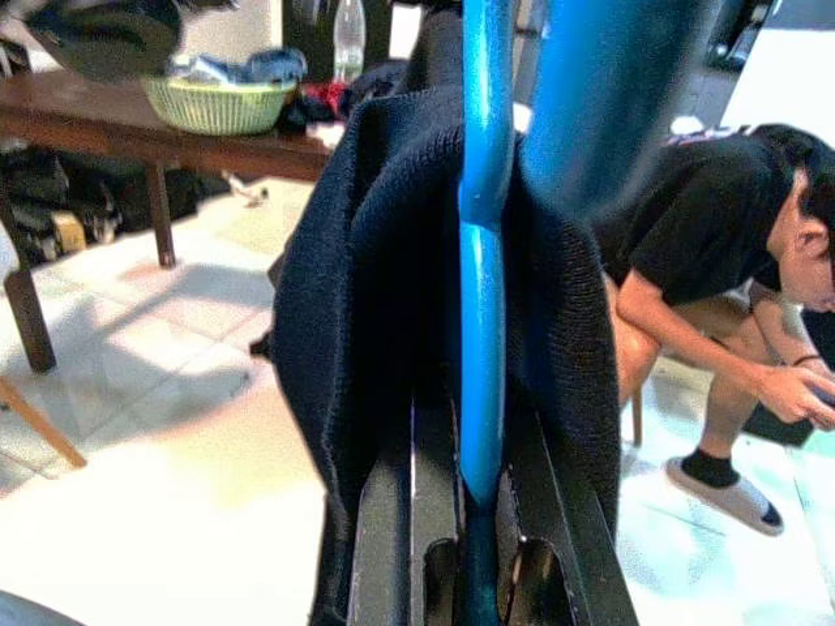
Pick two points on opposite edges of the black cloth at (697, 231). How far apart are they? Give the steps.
True size ≈ 25.4 cm
Edge pixels: (685, 144), (706, 296)
Size in the image = √((706 - 685)² + (296 - 144)²) = 153 px
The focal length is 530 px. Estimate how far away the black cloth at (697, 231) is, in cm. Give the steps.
Depth = focal length × true size / size in the image = 530 × 25.4 / 153 = 88.0 cm
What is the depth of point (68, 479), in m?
1.039
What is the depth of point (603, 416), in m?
0.090
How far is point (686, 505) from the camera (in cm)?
112.2
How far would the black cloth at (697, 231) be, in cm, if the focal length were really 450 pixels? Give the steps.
Depth = focal length × true size / size in the image = 450 × 25.4 / 153 = 74.7 cm
